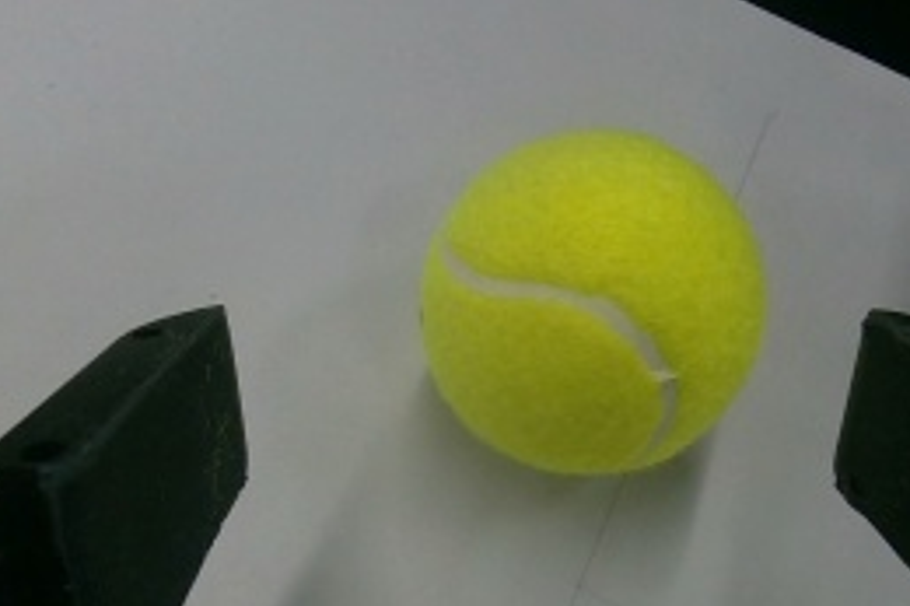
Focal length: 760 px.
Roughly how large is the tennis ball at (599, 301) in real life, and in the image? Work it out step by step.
Physical span ≈ 6.2 cm
Edge pixels: (421, 301), (764, 301)
Span in pixels = 764 - 421 = 343 px
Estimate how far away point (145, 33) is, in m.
0.21
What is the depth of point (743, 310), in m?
0.13
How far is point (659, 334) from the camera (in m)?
0.12
